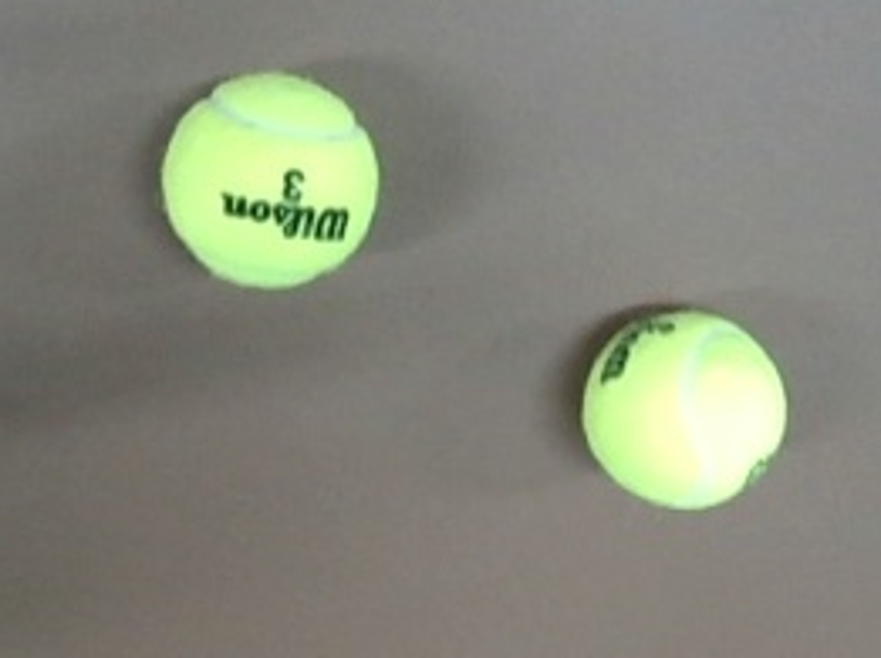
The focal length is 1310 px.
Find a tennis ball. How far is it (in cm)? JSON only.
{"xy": [271, 180], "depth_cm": 39.5}
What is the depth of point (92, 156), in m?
0.45
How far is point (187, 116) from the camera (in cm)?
40.9
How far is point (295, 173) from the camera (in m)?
0.40
